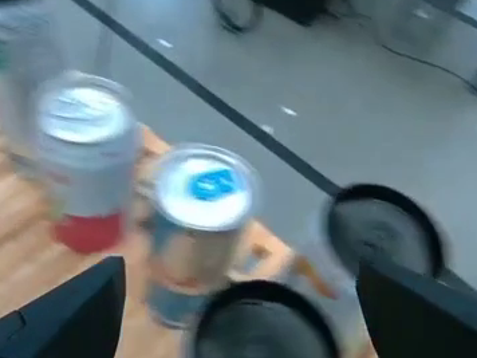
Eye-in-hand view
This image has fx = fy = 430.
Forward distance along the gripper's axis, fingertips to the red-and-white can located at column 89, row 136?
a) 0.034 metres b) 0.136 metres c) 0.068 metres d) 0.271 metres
b
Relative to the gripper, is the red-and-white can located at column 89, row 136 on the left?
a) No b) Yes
b
